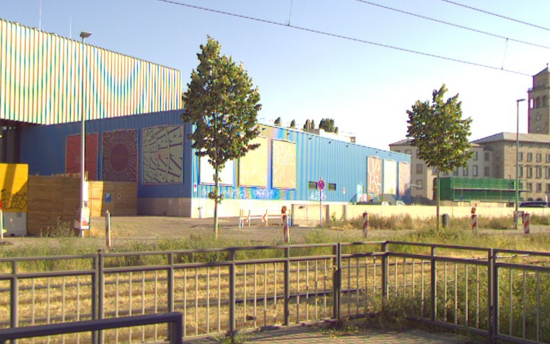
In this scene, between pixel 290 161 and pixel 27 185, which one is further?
pixel 290 161

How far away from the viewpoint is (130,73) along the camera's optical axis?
215ft

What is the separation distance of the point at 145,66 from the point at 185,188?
28.2 m

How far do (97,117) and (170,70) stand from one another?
23.1m

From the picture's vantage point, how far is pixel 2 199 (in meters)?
23.9

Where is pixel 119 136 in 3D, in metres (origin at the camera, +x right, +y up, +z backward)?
(-13.16, 2.84, -47.94)

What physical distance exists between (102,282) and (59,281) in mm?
750

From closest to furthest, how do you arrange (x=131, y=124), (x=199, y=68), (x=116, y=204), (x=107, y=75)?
(x=199, y=68) → (x=116, y=204) → (x=131, y=124) → (x=107, y=75)

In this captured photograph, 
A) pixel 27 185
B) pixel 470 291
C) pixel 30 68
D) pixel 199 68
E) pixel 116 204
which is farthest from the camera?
pixel 30 68

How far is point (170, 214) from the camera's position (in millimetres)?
37205

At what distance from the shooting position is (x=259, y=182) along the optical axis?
52.4 metres

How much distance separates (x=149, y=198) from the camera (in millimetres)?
45793

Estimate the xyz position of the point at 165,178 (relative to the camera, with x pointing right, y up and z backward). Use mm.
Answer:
(-8695, -468, -45197)

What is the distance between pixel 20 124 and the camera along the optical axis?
182ft

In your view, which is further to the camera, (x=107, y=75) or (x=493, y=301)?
(x=107, y=75)

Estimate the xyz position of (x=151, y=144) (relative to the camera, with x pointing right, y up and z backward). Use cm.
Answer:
(-996, 217, -4596)

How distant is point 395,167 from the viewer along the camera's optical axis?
268 ft

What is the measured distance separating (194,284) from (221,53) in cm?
835

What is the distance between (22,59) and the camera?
5336 centimetres

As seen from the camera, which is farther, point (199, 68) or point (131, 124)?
point (131, 124)

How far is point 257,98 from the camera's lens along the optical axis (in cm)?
1669

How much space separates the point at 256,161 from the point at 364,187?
24275 mm

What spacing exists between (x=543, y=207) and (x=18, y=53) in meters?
50.0
